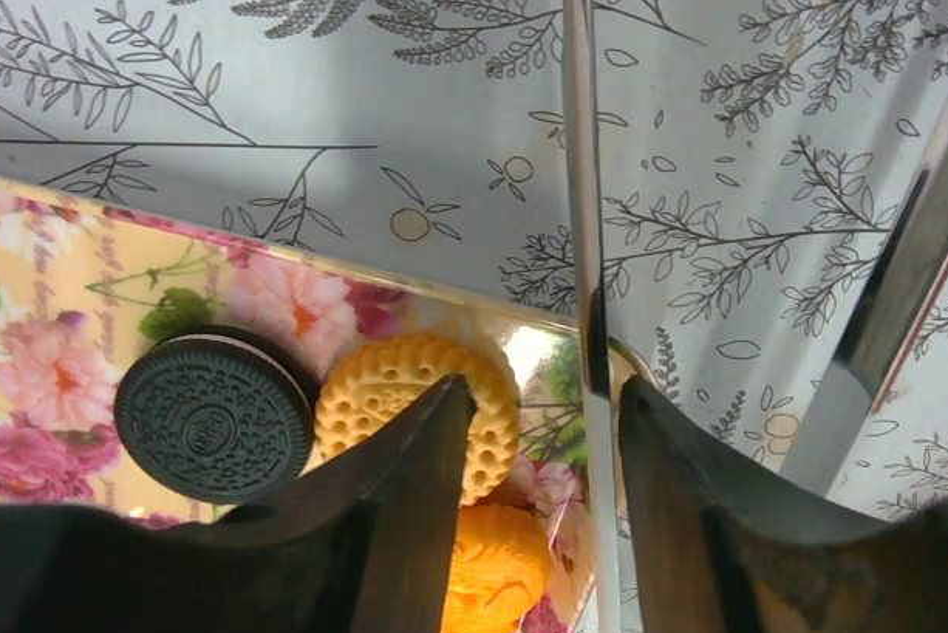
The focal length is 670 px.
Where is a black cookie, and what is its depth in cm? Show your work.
Location: (212, 400)
Opposite edges: (115, 414), (313, 414)
Apparent span = 313 - 115 = 198 px
Actual span ≈ 4.7 cm
Depth = focal length · actual span / apparent span = 670 · 4.7 / 198 = 15.9 cm
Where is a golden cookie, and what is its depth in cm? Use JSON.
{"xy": [385, 373], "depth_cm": 15.2}
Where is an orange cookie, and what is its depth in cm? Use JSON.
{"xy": [498, 573], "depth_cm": 16.6}
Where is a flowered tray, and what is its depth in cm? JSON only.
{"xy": [39, 280], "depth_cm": 15.4}
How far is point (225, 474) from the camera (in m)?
0.162
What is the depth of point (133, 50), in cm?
13.3
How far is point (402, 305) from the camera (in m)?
0.156
